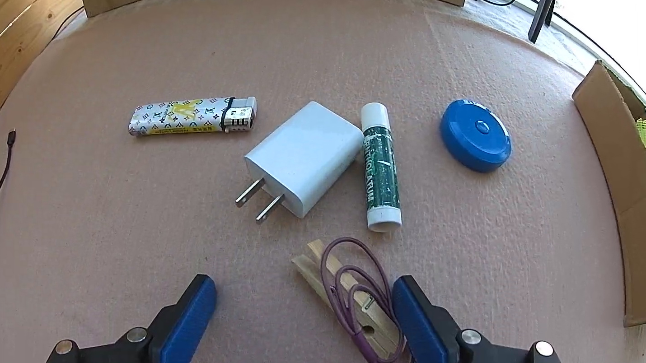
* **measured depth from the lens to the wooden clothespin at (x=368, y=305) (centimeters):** 11
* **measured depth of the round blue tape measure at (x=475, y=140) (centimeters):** 14
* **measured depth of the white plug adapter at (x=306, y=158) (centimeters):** 12
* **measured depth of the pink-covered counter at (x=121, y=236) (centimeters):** 13
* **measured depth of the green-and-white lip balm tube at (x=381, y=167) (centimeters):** 12
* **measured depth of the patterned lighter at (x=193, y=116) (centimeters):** 15
